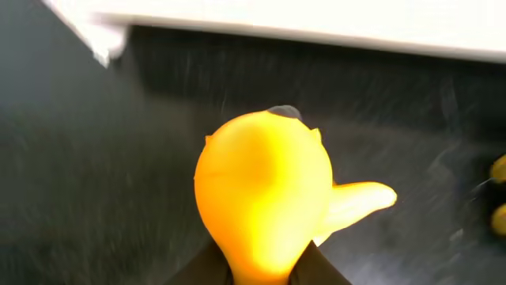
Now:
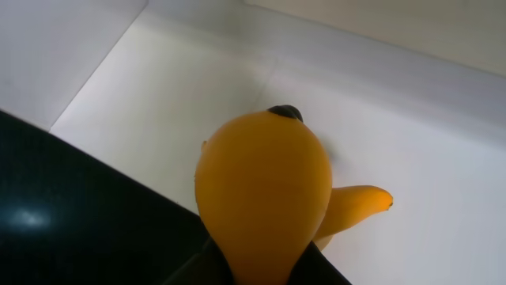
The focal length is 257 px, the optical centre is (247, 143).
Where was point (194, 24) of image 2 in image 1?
out of view
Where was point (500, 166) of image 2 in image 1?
out of view
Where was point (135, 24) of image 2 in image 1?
out of view
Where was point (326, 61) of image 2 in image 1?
out of view
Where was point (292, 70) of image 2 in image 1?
out of view
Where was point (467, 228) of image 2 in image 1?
out of view
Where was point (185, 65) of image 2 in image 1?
out of view
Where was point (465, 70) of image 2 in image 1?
out of view
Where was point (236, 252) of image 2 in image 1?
on the gripper
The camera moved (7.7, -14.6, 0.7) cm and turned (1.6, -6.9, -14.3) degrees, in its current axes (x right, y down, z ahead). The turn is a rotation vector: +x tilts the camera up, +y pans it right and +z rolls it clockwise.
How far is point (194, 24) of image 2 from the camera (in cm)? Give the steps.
In image 1: out of view, so can't triangulate
Depth ≈ 25.2 cm
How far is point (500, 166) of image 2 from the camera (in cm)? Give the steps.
In image 1: out of view, so can't triangulate
Depth ≈ 17.0 cm
